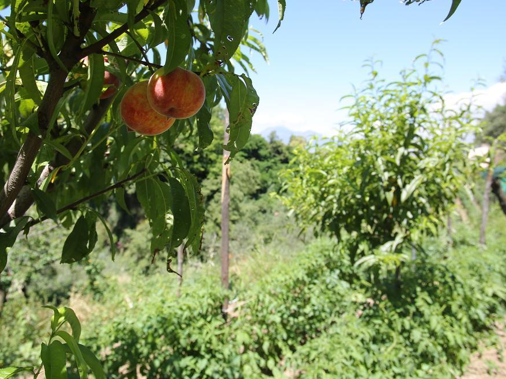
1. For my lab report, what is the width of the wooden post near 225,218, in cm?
The breadth of the wooden post near 225,218 is about 7.7 centimeters.
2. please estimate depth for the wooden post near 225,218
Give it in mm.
The wooden post near 225,218 is at a depth of 3937 millimeters.
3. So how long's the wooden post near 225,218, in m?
The maximum extent of the wooden post near 225,218 is roughly 1.756 meters.
